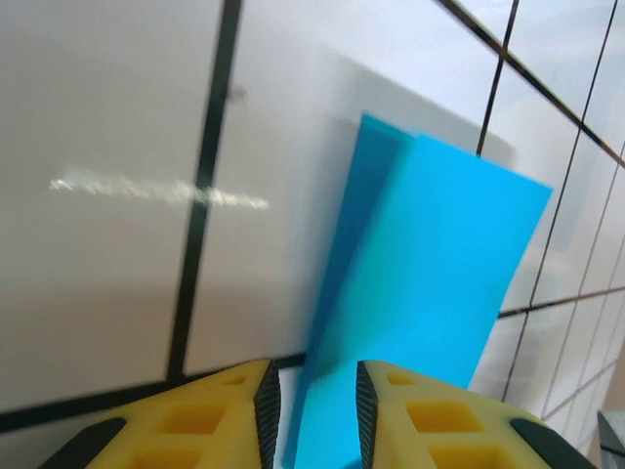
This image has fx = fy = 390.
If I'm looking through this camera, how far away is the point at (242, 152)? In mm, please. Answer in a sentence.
Along the camera's viewing axis, the point at (242, 152) is 75 millimetres out.

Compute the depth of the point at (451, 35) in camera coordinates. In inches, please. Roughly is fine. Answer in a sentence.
In camera coordinates, the point at (451, 35) has a depth of 4 inches.

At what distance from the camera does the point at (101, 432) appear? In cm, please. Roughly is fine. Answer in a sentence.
Relative to the camera, the point at (101, 432) sits at a depth of 6 centimetres.

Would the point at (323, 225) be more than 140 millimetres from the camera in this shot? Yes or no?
no

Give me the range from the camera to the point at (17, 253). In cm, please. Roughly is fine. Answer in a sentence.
The point at (17, 253) is at a depth of 6 centimetres.

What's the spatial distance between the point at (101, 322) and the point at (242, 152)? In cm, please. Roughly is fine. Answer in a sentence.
The point at (101, 322) and the point at (242, 152) sit about 4 centimetres from each other.

